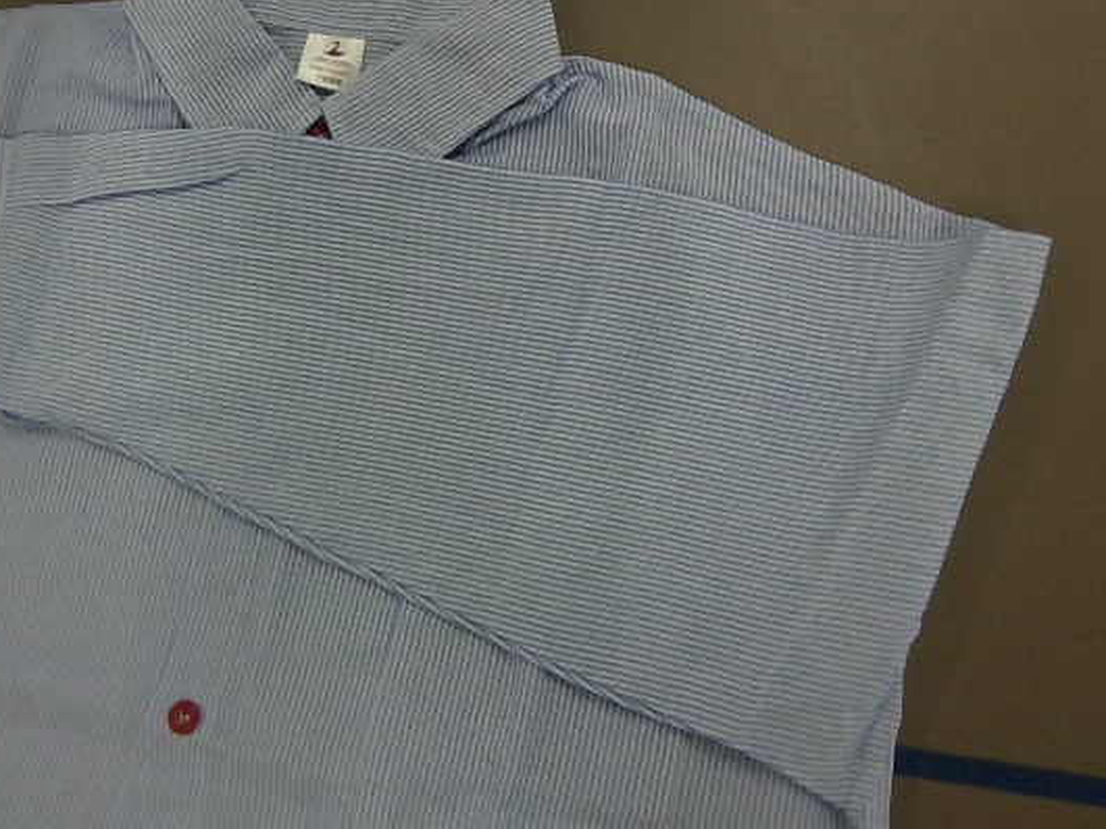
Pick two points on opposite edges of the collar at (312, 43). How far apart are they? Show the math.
Physical size ≈ 18.6 cm
Edge pixels: (132, 24), (558, 70)
Size in the image = √((558 - 132)² + (70 - 24)²) = 428 px
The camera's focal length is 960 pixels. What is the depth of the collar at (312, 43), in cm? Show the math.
Distance from the camera = focal length × physical size / size in the image = 960 × 18.6 / 428 = 41.7 cm
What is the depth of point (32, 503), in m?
0.39
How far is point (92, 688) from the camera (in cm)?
37.2
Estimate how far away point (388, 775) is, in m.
0.35
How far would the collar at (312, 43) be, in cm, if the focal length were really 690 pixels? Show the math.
Distance from the camera = focal length × physical size / size in the image = 690 × 18.6 / 428 = 30.0 cm
